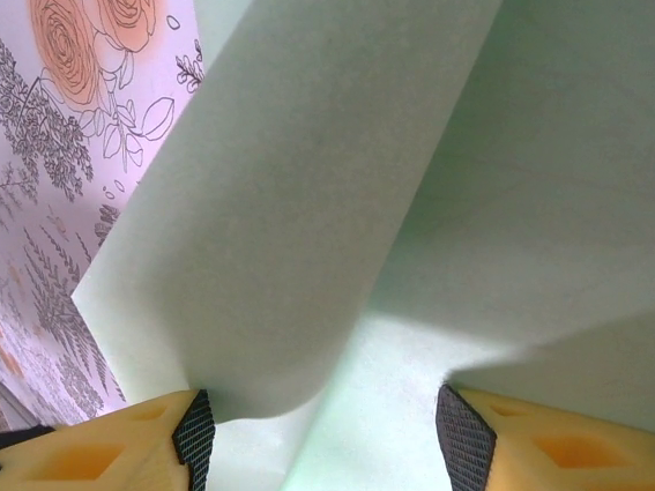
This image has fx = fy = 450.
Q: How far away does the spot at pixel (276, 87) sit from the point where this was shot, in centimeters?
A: 6.8 centimeters.
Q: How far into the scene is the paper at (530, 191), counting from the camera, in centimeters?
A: 6.6 centimeters.
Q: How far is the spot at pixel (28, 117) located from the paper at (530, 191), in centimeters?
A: 19.1 centimeters.
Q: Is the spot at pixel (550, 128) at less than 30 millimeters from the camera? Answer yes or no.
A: No.
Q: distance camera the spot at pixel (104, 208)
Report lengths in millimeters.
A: 163 millimeters.
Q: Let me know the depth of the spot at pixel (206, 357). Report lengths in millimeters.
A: 87 millimeters.
